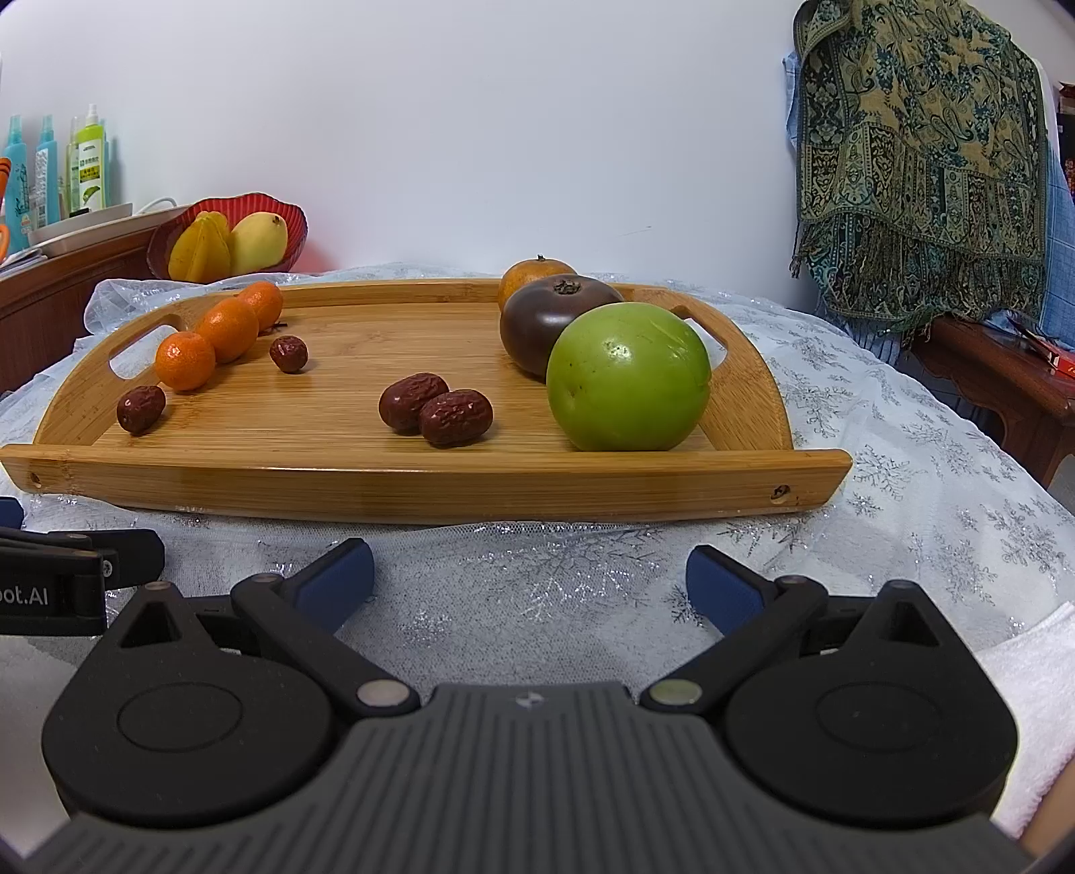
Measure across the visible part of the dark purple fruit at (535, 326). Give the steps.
Physical span ≈ 5.7 cm
Edges: (508, 354), (585, 277)
Span in the image = √((585 - 508)² + (354 - 277)²) = 109 px
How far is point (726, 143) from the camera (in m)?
0.601
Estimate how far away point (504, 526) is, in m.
0.162
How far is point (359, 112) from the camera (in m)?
0.575
